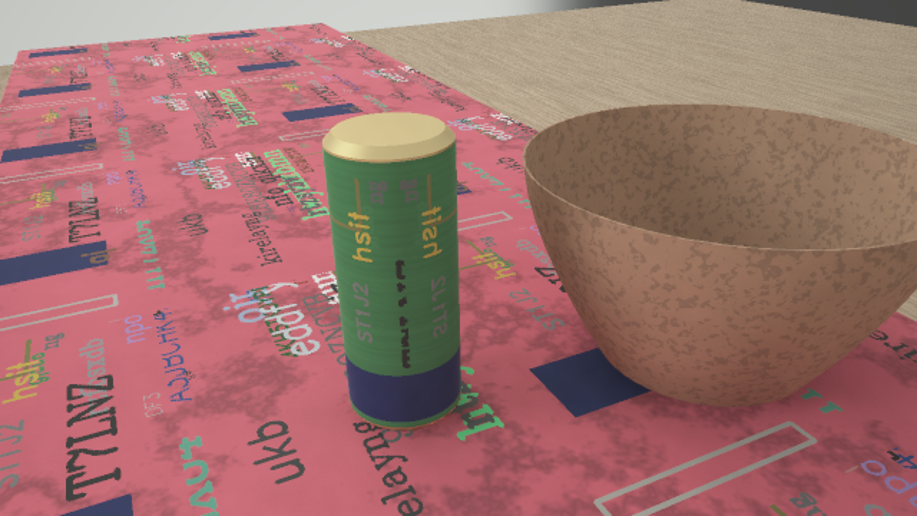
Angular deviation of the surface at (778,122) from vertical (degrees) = 9°
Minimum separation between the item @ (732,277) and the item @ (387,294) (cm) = 4 cm
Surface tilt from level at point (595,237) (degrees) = 81°
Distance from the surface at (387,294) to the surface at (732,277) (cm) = 13 cm
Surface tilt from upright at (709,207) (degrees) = 25°
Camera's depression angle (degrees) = 27°
